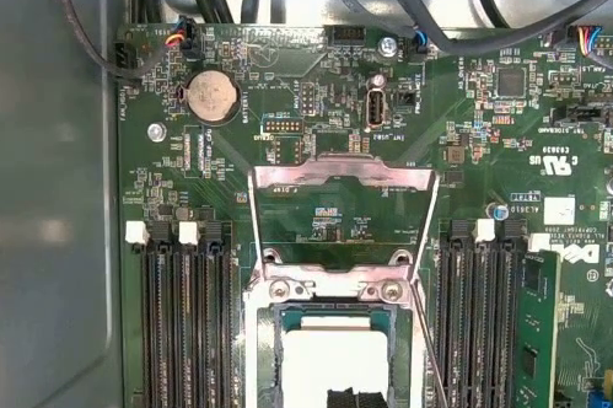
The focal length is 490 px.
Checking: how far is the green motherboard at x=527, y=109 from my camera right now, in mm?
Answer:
~203mm
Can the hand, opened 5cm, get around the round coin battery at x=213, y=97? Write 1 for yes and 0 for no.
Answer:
1
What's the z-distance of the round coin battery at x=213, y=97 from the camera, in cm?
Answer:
~19.5cm
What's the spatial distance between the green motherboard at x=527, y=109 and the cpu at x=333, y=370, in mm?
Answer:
~135mm
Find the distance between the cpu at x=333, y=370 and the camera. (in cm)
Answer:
~20.0cm
